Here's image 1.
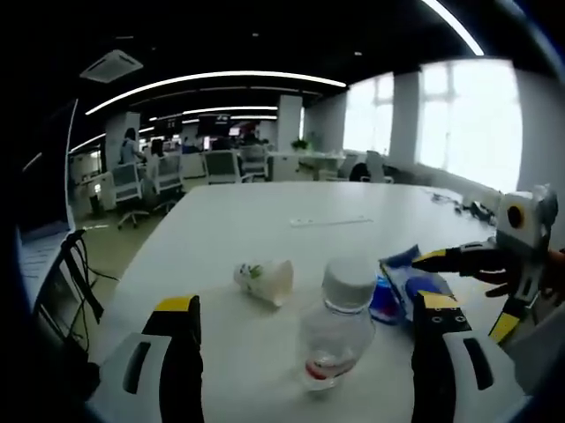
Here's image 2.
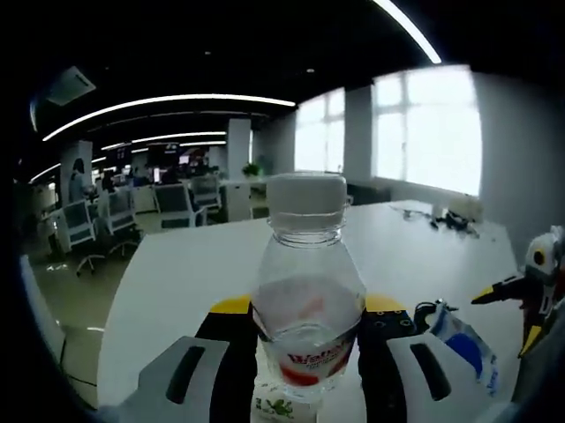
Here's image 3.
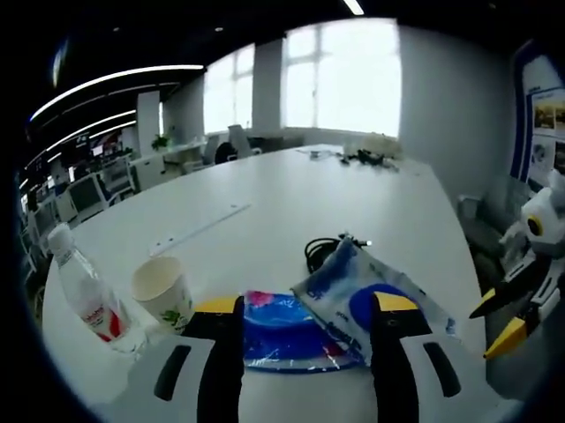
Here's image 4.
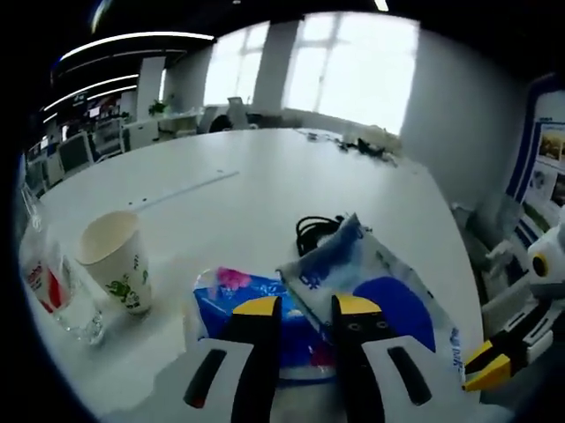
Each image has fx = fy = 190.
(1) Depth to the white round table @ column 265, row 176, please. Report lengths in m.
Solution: About 0.43 m.
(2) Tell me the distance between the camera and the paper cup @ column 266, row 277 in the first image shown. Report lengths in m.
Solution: Its depth is about 0.26 m.
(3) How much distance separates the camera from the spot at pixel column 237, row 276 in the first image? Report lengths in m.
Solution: The depth is 0.28 m.
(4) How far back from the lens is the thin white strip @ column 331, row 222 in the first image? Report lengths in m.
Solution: Estimated at 0.59 m.
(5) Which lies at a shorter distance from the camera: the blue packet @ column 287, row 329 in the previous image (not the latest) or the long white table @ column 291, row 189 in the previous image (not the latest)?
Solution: The blue packet sits closer.
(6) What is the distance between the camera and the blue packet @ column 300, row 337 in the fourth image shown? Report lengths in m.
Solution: Around 0.13 m.
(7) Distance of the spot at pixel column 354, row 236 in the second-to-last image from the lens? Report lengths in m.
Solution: Its depth is about 0.37 m.
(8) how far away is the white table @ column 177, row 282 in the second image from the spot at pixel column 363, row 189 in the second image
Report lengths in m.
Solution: Roughly 2.67 m in a straight line.
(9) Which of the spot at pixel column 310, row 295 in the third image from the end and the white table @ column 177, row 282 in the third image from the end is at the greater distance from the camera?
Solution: I'd go with the white table @ column 177, row 282 in the third image from the end.
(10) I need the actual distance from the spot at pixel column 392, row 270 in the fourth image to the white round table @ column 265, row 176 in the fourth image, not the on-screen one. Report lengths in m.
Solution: Close to 0.35 m.
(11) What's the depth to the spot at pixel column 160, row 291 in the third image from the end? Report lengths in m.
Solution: 0.35 m.
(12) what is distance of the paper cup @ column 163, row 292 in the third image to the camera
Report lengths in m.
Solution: Depth: 0.13 m.
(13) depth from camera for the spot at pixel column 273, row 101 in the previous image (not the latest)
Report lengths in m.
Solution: The depth is 2.54 m.
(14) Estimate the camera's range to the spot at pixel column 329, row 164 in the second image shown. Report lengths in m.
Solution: Around 3.63 m.
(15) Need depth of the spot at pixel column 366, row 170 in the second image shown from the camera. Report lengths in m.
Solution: I'd estimate 2.92 m.
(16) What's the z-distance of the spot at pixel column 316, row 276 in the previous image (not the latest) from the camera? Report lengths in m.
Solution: Somewhere near 0.18 m.
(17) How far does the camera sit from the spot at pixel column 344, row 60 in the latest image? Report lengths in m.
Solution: Approximately 1.75 m.
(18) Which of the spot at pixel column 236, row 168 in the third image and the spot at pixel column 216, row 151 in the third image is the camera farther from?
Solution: The spot at pixel column 216, row 151 in the third image is the farther one.
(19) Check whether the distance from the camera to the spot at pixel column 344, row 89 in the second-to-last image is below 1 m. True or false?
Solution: False
